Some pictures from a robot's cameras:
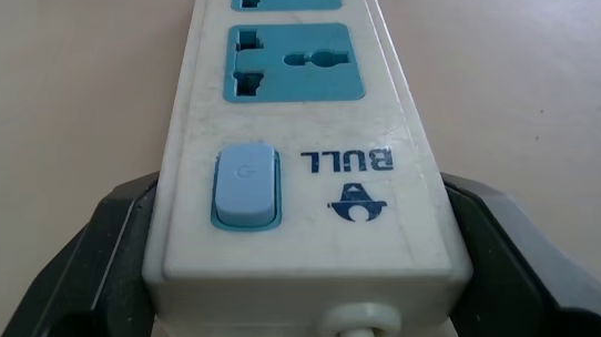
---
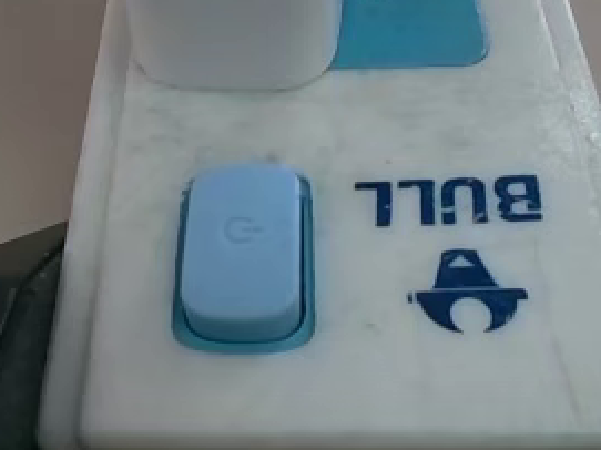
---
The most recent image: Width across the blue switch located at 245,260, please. Roughly 1.1 cm.
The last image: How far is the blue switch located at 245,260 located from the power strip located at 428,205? Around 2.0 cm, point to point.
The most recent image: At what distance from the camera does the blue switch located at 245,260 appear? 8.2 cm or so.
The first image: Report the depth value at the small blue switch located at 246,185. Depth: 8.1 cm.
